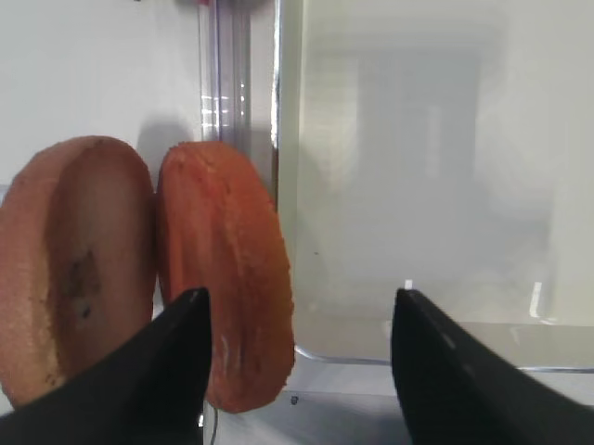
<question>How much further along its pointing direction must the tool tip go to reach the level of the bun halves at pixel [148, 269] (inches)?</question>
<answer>2.5 inches</answer>
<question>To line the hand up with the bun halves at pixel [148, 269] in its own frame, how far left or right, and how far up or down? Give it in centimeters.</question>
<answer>Left 6.3 centimeters / down 2.5 centimeters</answer>
